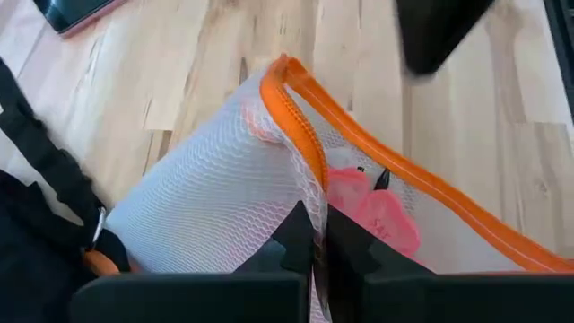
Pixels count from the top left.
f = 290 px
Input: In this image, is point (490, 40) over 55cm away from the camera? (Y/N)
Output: N
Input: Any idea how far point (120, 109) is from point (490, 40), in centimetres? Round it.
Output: roughly 39cm
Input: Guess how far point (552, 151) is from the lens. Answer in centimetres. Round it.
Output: roughly 24cm
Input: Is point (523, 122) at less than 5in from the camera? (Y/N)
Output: N
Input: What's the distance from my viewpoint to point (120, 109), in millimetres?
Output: roughly 312mm
